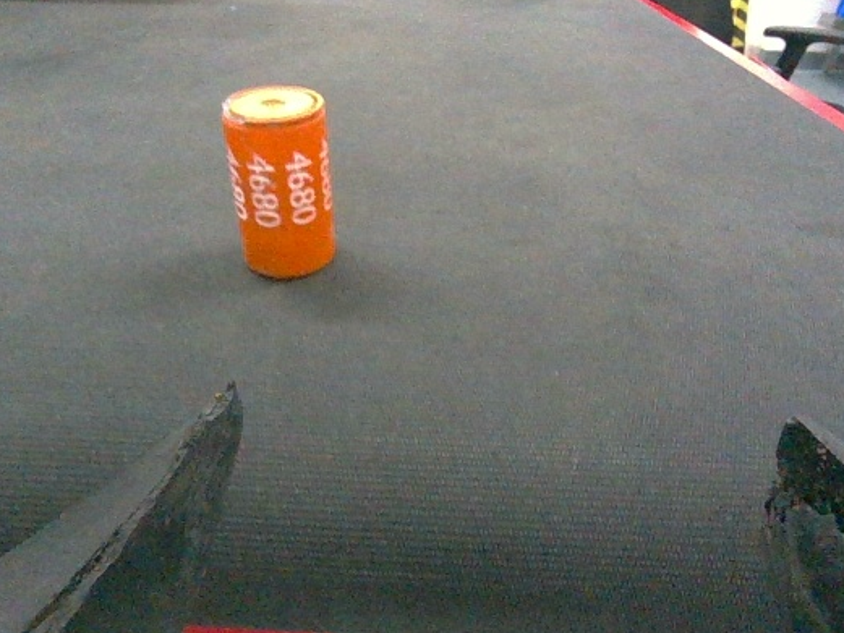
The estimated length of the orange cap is 9.1 centimeters.
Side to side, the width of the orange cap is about 4.5 centimeters.
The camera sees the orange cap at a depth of 29.3 centimeters.
